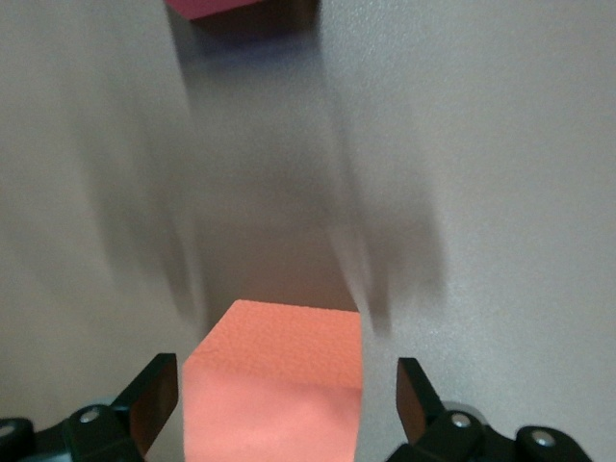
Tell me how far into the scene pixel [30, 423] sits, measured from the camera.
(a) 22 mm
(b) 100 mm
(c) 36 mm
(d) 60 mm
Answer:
(b)
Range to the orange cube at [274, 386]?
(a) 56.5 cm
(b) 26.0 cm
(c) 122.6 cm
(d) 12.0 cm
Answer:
(d)
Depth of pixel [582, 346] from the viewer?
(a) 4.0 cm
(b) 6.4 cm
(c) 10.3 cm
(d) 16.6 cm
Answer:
(d)
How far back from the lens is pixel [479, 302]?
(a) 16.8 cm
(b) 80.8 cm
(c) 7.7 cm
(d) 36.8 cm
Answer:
(a)
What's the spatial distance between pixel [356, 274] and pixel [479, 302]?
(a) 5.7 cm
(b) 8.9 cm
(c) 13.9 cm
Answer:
(a)
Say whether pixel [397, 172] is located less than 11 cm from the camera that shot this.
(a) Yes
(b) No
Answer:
(b)
